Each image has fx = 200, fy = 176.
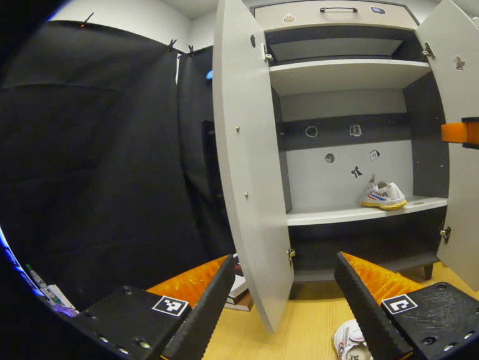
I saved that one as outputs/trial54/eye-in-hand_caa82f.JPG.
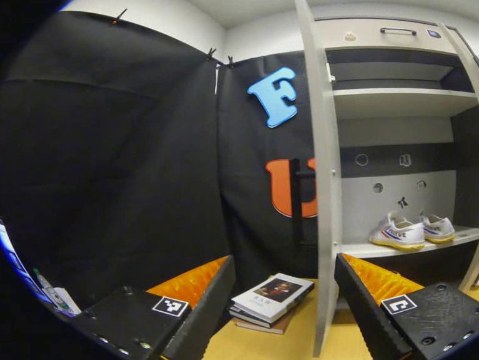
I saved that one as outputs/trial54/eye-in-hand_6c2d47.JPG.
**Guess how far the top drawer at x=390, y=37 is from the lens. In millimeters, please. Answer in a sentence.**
The depth of the top drawer at x=390, y=37 is 291 mm.

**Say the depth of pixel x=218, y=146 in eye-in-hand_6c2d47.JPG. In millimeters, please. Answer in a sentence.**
From where the picture was taken, pixel x=218, y=146 in eye-in-hand_6c2d47.JPG is about 1172 mm away.

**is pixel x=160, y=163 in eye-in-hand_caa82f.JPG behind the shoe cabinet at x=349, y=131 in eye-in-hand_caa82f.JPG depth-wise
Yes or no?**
yes

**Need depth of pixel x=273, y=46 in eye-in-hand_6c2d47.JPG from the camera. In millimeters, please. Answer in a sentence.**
Pixel x=273, y=46 in eye-in-hand_6c2d47.JPG lies at roughly 1507 mm from the camera.

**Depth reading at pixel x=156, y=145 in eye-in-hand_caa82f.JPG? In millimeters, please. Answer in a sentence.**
Pixel x=156, y=145 in eye-in-hand_caa82f.JPG sits 995 mm from the camera.

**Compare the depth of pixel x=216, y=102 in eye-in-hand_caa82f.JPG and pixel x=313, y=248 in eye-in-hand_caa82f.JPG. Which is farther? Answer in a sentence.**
Of the pair pixel x=216, y=102 in eye-in-hand_caa82f.JPG and pixel x=313, y=248 in eye-in-hand_caa82f.JPG, the one farther out is pixel x=313, y=248 in eye-in-hand_caa82f.JPG.

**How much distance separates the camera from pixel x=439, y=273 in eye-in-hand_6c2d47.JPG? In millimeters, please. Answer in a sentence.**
Pixel x=439, y=273 in eye-in-hand_6c2d47.JPG is at a depth of 386 mm.

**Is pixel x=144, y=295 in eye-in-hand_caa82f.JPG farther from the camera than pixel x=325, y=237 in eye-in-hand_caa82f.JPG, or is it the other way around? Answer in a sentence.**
In terms of distance to the camera, between pixel x=144, y=295 in eye-in-hand_caa82f.JPG and pixel x=325, y=237 in eye-in-hand_caa82f.JPG the larger belongs to pixel x=325, y=237 in eye-in-hand_caa82f.JPG.

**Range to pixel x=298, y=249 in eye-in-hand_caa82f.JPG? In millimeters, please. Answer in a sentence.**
Along the camera's viewing axis, pixel x=298, y=249 in eye-in-hand_caa82f.JPG is 654 mm out.

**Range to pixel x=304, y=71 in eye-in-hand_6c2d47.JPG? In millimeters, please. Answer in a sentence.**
Looking through the camera, pixel x=304, y=71 in eye-in-hand_6c2d47.JPG is about 934 mm away.

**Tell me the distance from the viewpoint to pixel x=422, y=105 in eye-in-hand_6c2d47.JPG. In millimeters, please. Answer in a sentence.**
The distance from the camera to pixel x=422, y=105 in eye-in-hand_6c2d47.JPG is 374 mm.

